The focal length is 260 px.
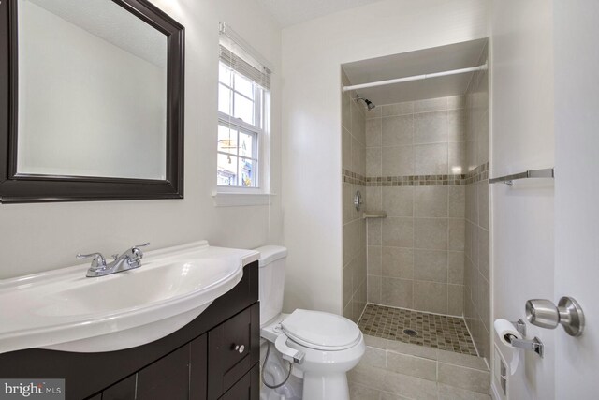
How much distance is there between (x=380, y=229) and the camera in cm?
282

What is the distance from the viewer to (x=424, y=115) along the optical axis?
2639 mm

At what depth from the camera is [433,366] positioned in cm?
175

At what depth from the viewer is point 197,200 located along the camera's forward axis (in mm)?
1342

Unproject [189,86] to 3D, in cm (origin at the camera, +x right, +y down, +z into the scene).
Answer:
(-54, -56, 129)

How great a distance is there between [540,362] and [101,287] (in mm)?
1426

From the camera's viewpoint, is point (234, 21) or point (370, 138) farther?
point (370, 138)

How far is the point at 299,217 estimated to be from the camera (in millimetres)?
2039

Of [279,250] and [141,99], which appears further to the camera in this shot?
[279,250]

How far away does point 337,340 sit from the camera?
130 centimetres

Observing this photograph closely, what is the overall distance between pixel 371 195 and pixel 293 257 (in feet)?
4.10

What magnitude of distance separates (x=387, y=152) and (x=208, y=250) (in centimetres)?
218

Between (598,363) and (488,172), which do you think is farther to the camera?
(488,172)

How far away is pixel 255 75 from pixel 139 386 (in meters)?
1.74

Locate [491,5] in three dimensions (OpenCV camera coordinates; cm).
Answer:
(113, -114, 154)

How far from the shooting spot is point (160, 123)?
1168mm

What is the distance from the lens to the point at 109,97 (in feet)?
3.25

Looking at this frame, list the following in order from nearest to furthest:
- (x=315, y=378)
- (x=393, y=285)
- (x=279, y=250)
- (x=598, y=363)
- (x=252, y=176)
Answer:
(x=598, y=363) < (x=315, y=378) < (x=279, y=250) < (x=252, y=176) < (x=393, y=285)

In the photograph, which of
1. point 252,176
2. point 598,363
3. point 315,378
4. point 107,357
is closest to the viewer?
point 598,363

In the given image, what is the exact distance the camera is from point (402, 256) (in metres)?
2.73

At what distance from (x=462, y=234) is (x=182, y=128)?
2559 millimetres

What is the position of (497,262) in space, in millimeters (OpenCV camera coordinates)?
(1065, 337, 1417)

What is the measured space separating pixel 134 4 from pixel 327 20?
1377 millimetres
